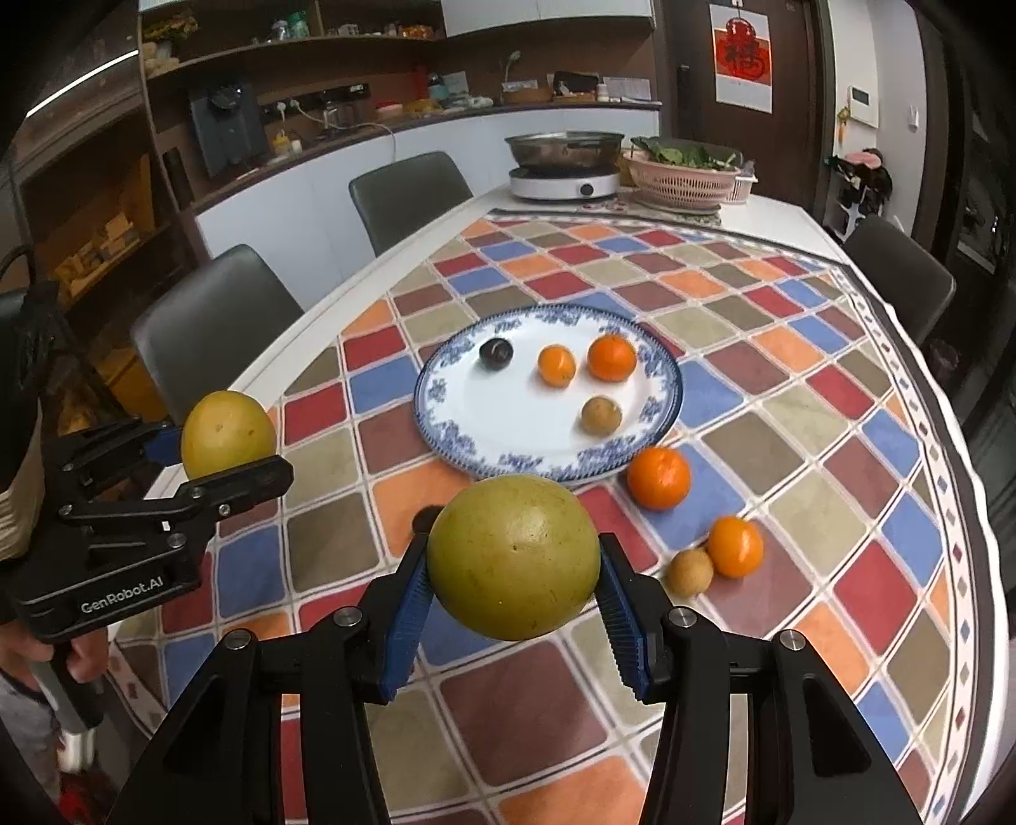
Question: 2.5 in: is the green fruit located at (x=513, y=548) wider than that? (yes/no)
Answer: No

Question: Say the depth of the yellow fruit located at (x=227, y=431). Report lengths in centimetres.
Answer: It's about 12.4 cm away.

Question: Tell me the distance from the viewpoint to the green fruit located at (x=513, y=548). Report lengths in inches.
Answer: The depth is 3.7 in.

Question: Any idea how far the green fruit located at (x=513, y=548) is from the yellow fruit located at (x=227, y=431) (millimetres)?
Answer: Looks like 120 mm.

